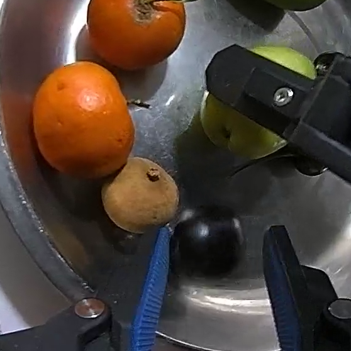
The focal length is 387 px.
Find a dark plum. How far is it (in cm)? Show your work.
Location: (209, 248)
Edge pixels: (207, 277), (209, 206)
Apparent size = sqrt((209 - 207)**2 + (277 - 206)**2) = 71 px
Real size ~ 2.4 cm
Depth = focal length * real size / apparent size = 387 * 2.4 / 71 = 13.1 cm
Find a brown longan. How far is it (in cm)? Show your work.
Location: (141, 195)
Edge pixels: (117, 226), (166, 171)
Apparent size = sqrt((166 - 117)**2 + (226 - 171)**2) = 74 px
Real size ~ 2.5 cm
Depth = focal length * real size / apparent size = 387 * 2.5 / 74 = 13.1 cm
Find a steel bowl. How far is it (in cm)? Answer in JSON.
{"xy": [4, 69], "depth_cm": 9.9}
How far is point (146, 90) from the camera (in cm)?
15.1
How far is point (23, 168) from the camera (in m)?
0.100
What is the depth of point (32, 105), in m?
0.114
